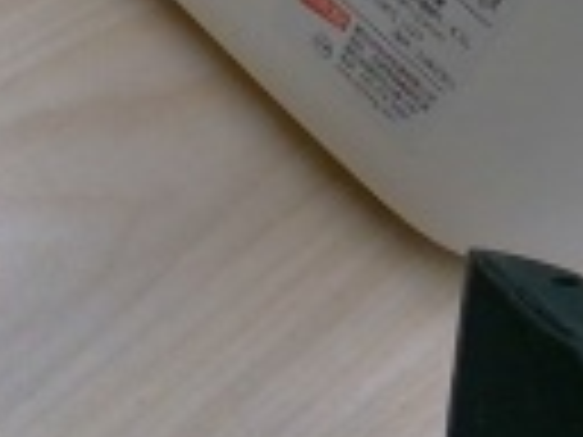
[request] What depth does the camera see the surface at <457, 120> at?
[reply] I'd estimate 5.4 inches.
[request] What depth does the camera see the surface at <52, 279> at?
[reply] I'd estimate 5.9 inches.
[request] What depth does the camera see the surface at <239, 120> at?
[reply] I'd estimate 7.0 inches.
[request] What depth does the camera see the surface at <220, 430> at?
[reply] I'd estimate 5.7 inches.
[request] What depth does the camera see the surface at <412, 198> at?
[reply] I'd estimate 6.1 inches.
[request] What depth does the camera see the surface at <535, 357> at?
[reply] I'd estimate 3.5 inches.
